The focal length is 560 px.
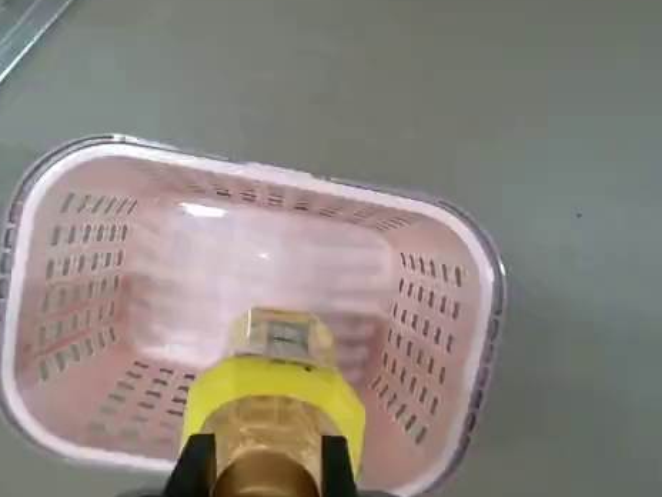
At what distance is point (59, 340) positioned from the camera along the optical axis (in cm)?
36.9

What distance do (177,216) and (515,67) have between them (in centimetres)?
32.7

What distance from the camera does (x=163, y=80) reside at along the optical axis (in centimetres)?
48.1

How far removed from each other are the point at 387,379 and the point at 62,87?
375mm

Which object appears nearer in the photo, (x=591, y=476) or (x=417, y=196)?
(x=417, y=196)

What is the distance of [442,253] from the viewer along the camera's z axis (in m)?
0.378

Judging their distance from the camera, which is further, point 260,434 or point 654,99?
point 654,99

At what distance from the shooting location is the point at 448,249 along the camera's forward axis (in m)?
0.366

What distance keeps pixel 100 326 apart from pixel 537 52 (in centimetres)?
44.5

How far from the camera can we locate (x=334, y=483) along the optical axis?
0.120 metres

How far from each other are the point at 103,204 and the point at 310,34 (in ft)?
0.762

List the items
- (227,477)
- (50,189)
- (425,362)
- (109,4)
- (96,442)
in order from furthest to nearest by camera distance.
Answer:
1. (109,4)
2. (425,362)
3. (96,442)
4. (50,189)
5. (227,477)

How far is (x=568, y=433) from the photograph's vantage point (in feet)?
1.762

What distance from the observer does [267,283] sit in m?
0.494

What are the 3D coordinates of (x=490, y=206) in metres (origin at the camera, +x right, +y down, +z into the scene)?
(0.144, -0.037, 0.515)

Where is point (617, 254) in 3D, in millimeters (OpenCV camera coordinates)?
(266, 7, 530)

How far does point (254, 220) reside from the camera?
0.489 m

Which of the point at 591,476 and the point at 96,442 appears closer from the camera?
the point at 96,442

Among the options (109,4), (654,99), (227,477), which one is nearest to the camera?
(227,477)

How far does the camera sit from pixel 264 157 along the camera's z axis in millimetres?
493

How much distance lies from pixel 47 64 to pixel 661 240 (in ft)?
1.886

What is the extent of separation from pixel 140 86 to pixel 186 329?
216 mm

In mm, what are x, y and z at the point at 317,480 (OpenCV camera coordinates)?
(-4, 60, 140)
